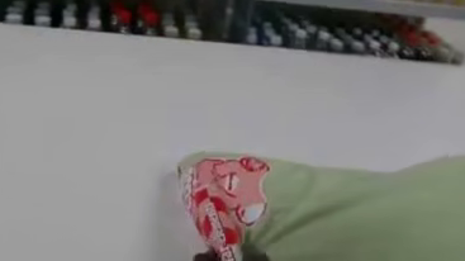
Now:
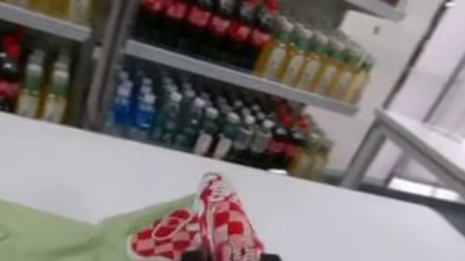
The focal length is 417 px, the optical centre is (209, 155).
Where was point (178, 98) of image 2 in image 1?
[303, 34]
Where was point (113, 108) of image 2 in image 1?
hidden
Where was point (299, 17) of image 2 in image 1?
out of view
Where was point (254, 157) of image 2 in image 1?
hidden
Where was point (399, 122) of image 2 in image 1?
out of view
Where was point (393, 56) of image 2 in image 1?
out of view
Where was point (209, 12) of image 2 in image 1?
out of view
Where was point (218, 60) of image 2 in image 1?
out of view
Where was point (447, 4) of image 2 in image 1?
out of view
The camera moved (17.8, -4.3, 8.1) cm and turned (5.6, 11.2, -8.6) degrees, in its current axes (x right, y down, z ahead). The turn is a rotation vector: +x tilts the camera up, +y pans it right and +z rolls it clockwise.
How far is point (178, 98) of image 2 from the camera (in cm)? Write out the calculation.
Same point in image 1: (303, 34)
Lens distortion: small
Without the rotation = (303, 34) rotated by (-5.6, -11.2, 8.6) degrees = (232, 88)
Parallax in x = 232 - 178 = 54 px
Pixels from centre = 232 - 209 = 23 px
Depth = (focal length * move right - pixels from centre * move ahead) / parallax = (417 * 17.8 - 23 * 8.1) / 54 = (7422.6 - 186.3) / 54 = 7236.3 / 54 = 134.0 cm
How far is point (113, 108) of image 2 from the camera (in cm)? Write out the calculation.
Same point in image 1: hidden, so can't triangulate
Depth by eye: about 125.1 cm
